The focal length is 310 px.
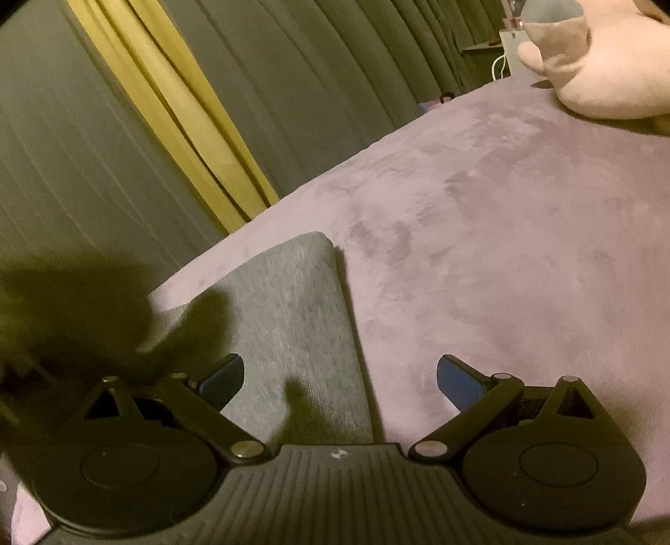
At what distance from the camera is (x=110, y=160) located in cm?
90.6

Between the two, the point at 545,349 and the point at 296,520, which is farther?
the point at 545,349

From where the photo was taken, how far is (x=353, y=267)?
30.5 cm

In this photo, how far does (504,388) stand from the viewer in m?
0.08

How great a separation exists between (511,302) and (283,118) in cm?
112.8

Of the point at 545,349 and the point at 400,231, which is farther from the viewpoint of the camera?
the point at 400,231

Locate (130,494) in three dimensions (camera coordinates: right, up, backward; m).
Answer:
(-0.037, -0.037, -0.036)

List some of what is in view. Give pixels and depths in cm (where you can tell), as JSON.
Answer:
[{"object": "bedspread", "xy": [502, 231], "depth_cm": 23.9}, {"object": "pale pink plush toy", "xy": [603, 75]}, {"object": "pants", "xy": [292, 315]}]

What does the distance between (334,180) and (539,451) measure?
47.8cm

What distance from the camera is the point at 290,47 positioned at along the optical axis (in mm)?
902

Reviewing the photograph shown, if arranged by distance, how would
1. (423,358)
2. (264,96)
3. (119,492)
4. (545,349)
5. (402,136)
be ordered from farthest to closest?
1. (264,96)
2. (402,136)
3. (423,358)
4. (545,349)
5. (119,492)

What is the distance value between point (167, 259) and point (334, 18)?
120.6 cm

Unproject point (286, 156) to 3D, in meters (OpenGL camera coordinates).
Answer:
(-0.214, 0.511, -1.131)

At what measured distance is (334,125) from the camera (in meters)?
1.10

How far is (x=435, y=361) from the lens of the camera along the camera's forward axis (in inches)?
7.72

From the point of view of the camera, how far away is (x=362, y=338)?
0.788 feet

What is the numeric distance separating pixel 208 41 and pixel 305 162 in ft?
2.14

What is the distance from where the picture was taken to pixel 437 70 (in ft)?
3.40
